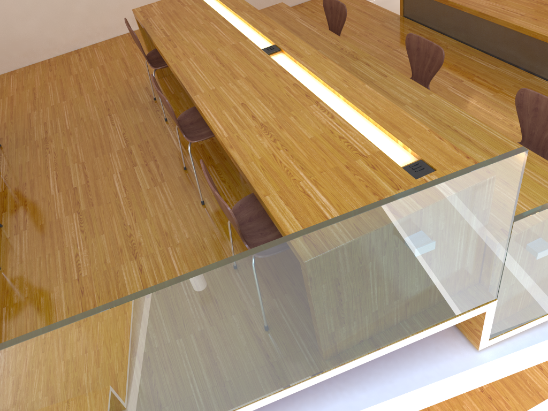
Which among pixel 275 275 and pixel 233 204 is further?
pixel 233 204

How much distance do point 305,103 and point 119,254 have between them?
1296mm

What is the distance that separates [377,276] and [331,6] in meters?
2.98

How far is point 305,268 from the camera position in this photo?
147 cm

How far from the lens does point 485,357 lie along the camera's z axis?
2.21 metres

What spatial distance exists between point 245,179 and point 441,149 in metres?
0.78

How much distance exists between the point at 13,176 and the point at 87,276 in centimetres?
140

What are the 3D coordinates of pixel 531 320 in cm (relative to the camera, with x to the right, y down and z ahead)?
(120, 54, 221)

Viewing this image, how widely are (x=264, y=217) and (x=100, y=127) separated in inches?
88.0

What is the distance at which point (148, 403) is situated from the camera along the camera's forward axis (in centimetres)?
162

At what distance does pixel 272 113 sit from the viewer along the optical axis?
7.37 ft

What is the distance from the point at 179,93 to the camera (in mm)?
3937

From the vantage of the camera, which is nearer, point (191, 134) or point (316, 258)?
point (316, 258)

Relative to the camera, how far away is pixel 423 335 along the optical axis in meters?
1.96

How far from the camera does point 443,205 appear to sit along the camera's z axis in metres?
1.51

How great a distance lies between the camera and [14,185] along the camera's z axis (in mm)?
3321

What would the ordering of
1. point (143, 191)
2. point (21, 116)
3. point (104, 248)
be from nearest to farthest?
point (104, 248)
point (143, 191)
point (21, 116)

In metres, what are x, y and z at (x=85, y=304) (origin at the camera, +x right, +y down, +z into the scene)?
(-0.94, 0.50, 2.37)

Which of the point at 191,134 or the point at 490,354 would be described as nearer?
the point at 490,354

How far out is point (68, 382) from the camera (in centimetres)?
143

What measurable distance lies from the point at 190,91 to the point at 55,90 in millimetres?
2491

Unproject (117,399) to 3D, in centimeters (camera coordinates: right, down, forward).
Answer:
(-51, 63, 155)

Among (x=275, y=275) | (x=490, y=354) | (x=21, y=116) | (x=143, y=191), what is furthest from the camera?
(x=21, y=116)
